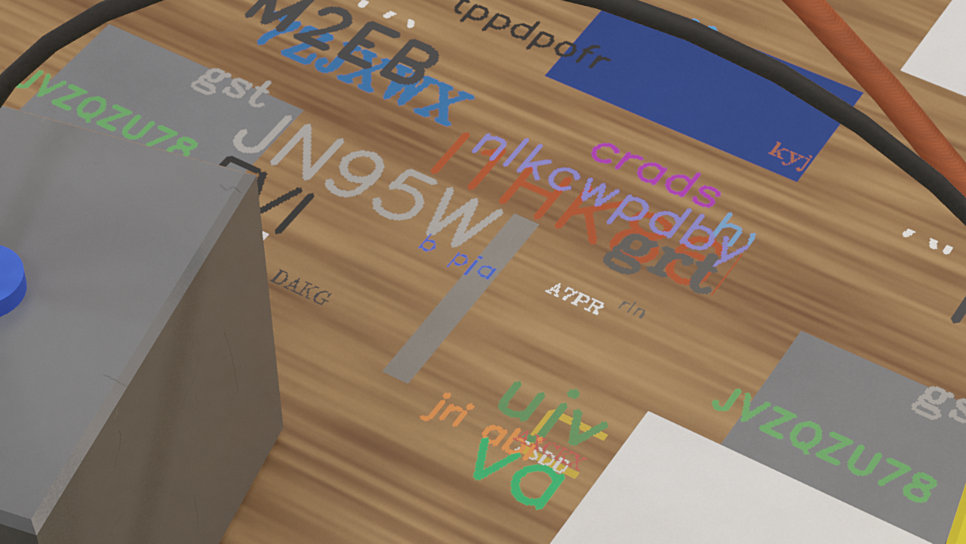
Could you estimate how far pixel (382, 506) is from the camera, in mm? No need to be exact. Digits only.
658
which is nearer, pixel (56, 261) or pixel (499, 56)
pixel (56, 261)
the depth at pixel (90, 534), in mm? No need to be exact. Digits only.
564
What is the distance between the camera and pixel (197, 154), in mm? No need to be exact. Digits only.
742
depth of pixel (473, 61)
(in mm) No need to be exact. Digits only.
766
how far is it pixel (197, 154) to pixel (499, 56)
(in mm) No need to be exact. Digits only.
95
Given 1000 mm, is pixel (217, 270) nearer the camera than that? (Y/N)
Y
